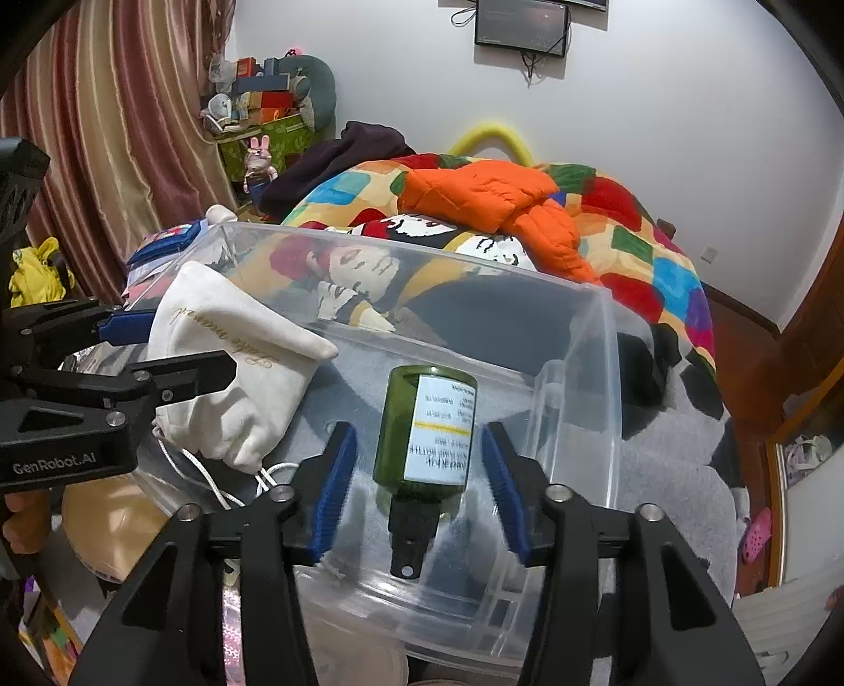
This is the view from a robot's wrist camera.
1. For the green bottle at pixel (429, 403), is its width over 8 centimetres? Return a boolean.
False
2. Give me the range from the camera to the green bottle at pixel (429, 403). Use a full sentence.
The z-distance from the camera to the green bottle at pixel (429, 403) is 12.6 centimetres.
